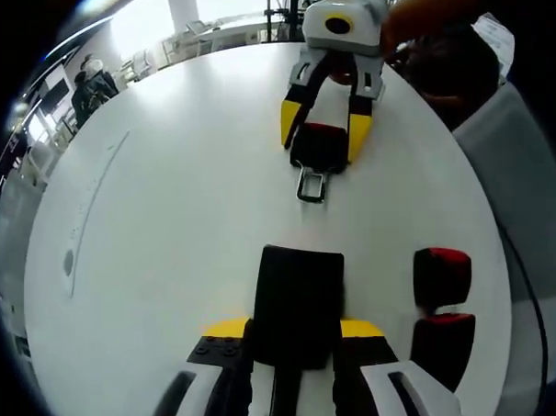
Query: which one closer to camera, point (412, 275) or point (266, 61)?
[A] point (266, 61)
[B] point (412, 275)
Result: B
Query: which one closer to camera, point (147, 245) or point (199, 120)?
[A] point (147, 245)
[B] point (199, 120)
Result: A
Query: which one closer to camera, point (196, 257) or point (421, 174)?
[A] point (196, 257)
[B] point (421, 174)
Result: A
Query: I'd like the distance from the camera to point (192, 191).
[A] 0.180 m
[B] 1.469 m
[C] 0.729 m
[D] 0.362 m
Result: A
Query: How far are point (412, 275) and point (192, 191) from each other?
[A] 0.111 m
[B] 0.214 m
Result: B
